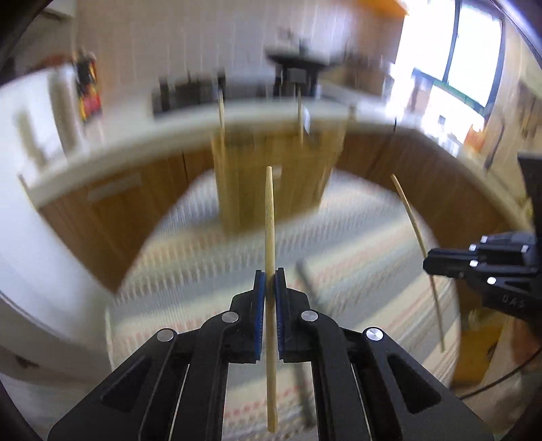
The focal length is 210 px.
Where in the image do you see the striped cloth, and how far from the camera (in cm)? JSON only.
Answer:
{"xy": [356, 271], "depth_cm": 31.0}

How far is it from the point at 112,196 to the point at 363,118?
74.9 cm

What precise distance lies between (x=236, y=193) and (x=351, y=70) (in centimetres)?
136.6

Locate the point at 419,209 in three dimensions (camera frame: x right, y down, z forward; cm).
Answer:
(81.3, -8.6, 93.0)

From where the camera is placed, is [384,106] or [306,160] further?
[384,106]

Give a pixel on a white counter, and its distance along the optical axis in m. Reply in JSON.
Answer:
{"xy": [135, 142], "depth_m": 0.310}

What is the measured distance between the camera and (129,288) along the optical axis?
24.4 centimetres

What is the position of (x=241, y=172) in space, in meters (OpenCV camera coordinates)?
(-0.034, -0.060, 0.228)

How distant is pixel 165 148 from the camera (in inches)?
14.04

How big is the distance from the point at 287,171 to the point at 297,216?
112mm

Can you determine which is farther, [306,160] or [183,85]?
[183,85]

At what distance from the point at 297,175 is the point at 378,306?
9.13 inches

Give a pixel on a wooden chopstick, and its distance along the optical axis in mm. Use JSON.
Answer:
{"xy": [270, 217], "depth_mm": 165}

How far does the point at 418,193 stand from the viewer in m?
0.906

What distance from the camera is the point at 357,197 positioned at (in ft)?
1.406

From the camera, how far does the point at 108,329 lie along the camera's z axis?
0.677 ft

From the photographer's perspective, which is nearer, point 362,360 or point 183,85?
point 362,360

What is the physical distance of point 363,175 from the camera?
862 mm

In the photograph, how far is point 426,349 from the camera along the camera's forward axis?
8.65 inches

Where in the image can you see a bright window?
(450, 51)

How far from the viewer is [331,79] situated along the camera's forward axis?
3.376ft
